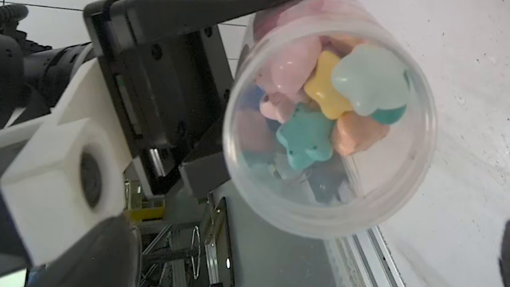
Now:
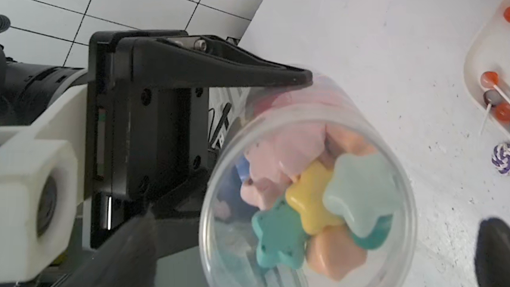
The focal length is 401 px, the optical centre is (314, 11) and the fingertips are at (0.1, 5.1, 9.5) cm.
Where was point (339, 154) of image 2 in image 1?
[348, 51]
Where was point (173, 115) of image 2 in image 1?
[189, 60]
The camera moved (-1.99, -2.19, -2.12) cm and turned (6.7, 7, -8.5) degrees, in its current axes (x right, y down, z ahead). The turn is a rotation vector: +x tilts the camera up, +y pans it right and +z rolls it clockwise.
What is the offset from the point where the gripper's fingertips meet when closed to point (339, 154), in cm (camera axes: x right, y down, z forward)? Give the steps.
Match in image 1: (348, 51)
Lens distortion: small
With the camera's turn undone = (348, 51) rotated by (-6.7, -7, 8.5) degrees = (289, 100)
Parallax in y = 100 − 154 = -54 px
Pixels from centre = 100 − 11 = 89 px
Depth = (focal length × move down − pixels from centre × move ahead) / parallax = (401 × (-2.19) − 89 × (-2.12)) / (-54) = (-878.19 − (-188.68)) / (-54) = -689.51 / (-54) = 12.8 cm
Right of the camera ≈ 0.8 cm
Down from the camera ≈ 4.3 cm
Offset = (right, down, depth) − fingertips = (0.8, 4.3, 12.8) − (0.1, 5.1, 9.5) = (0.7, -0.8, 3.3) cm
If I closed now, would that point be between the fingertips? no
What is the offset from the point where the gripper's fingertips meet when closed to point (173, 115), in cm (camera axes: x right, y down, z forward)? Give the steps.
Match in image 1: (189, 60)
Lens distortion: small
With the camera's turn undone = (189, 60) rotated by (-6.7, -7, 8.5) degrees = (120, 88)
Parallax in x = 120 − 173 = -53 px
Pixels from centre = 120 − 314 = -194 px
Depth = (focal length × move right − pixels from centre × move ahead) / parallax = (401 × (-1.99) − (-194) × (-2.12)) / (-53) = (-797.99 − 411.28) / (-53) = -1209.27 / (-53) = 22.8 cm
Right of the camera ≈ -8.0 cm
Down from the camera ≈ 5.5 cm
Offset = (right, down, depth) − fingertips = (-8.0, 5.5, 22.8) − (0.1, 5.1, 9.5) = (-8.1, 0.4, 13.3) cm
If I closed now, would that point be between the fingertips? no
